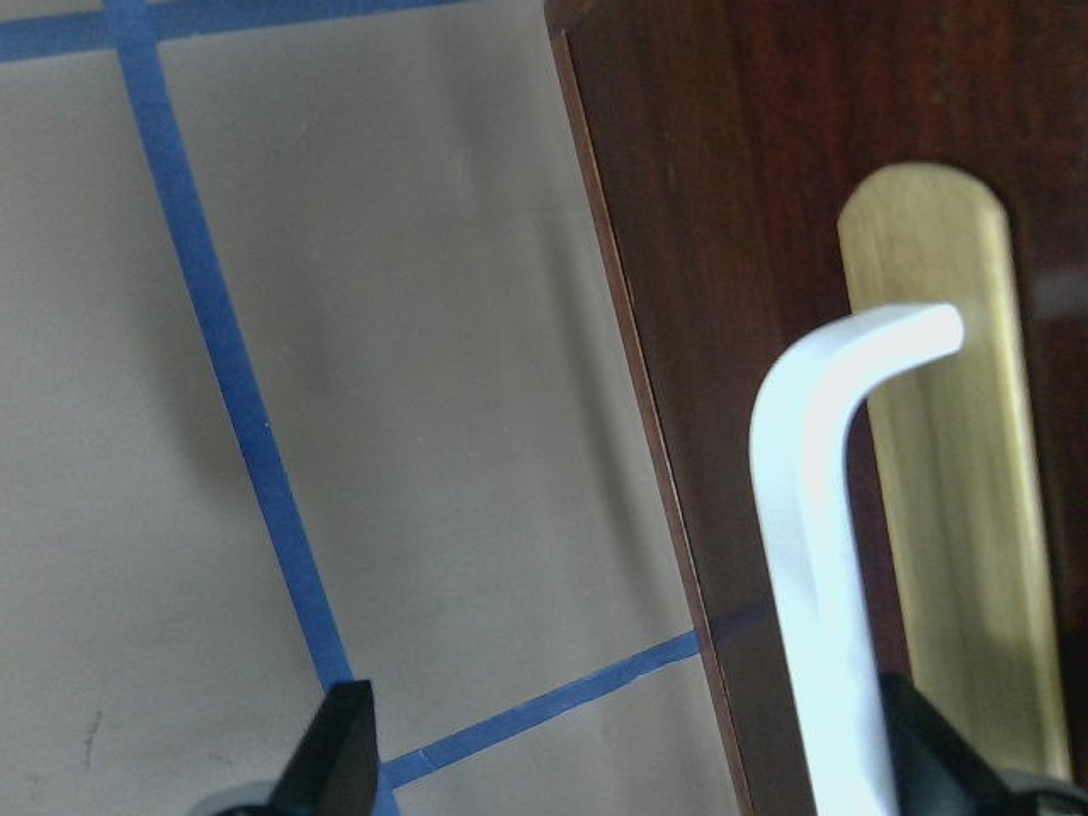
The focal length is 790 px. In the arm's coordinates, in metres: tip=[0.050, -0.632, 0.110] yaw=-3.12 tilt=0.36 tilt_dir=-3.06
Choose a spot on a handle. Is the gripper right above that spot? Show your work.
Handle: pixel (818, 560)
Spot straight below the gripper: (468, 555)
Error right in the image ≈ 0.020 m
Error up in the image ≈ 0.036 m
Image right, in the arm's axes = (cos(yaw), sin(yaw)) = (cos(-3.12), sin(-3.12)) = (-1.000, -0.022)
Image up, in the arm's axes = (-sin(yaw), cos(yaw)) = (0.022, -1.000)
Move = error right × image right + error up × image up = 0.020 × (-1.000, -0.022) + 0.036 × (0.022, -1.000) = (-0.019, -0.036) m
Target = tip + move = (0.050, -0.632) + (-0.019, -0.036) = (0.031, -0.668) m
Length of the move = √((-0.019)² + (-0.036)²) = 0.041 m
Lined up (within 0.02 m)? 0.041 ≥ 0.02, so no
